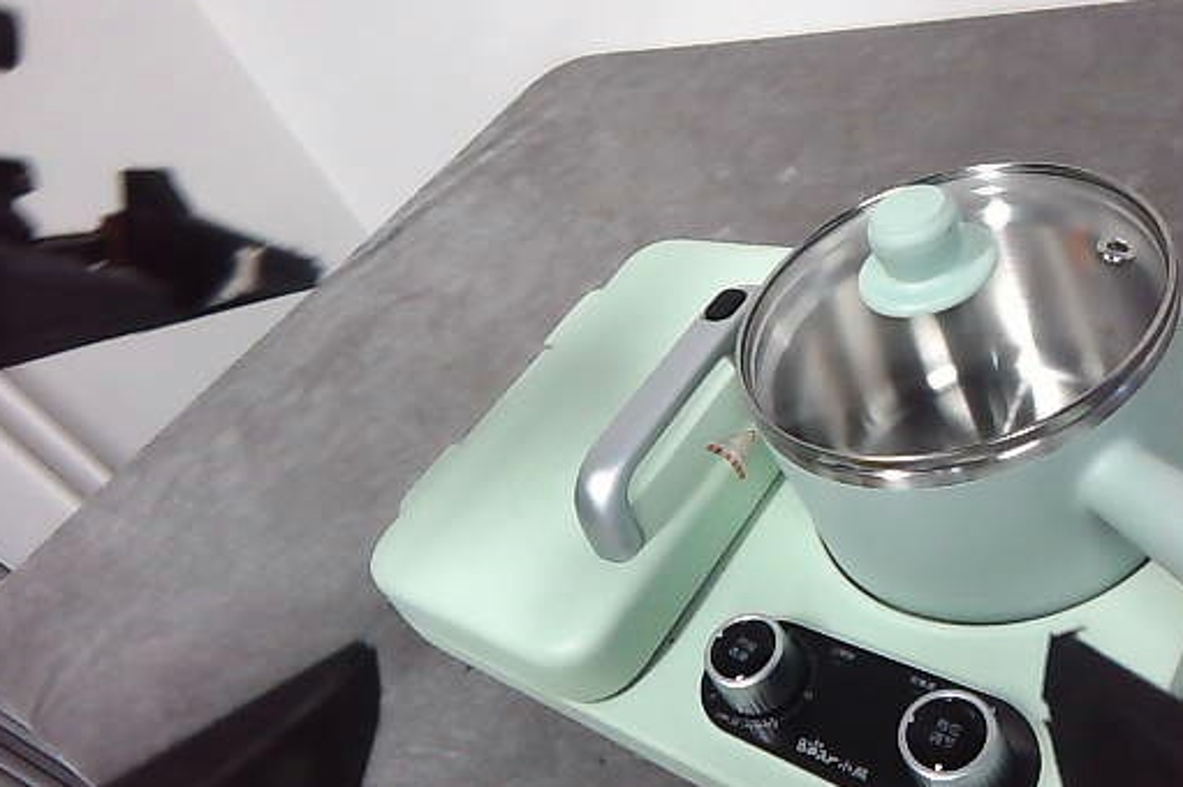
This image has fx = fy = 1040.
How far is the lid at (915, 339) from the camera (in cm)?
36.3
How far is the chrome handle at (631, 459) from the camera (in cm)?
45.8
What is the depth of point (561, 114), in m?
1.03
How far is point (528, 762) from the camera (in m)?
0.49
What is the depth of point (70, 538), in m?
0.81
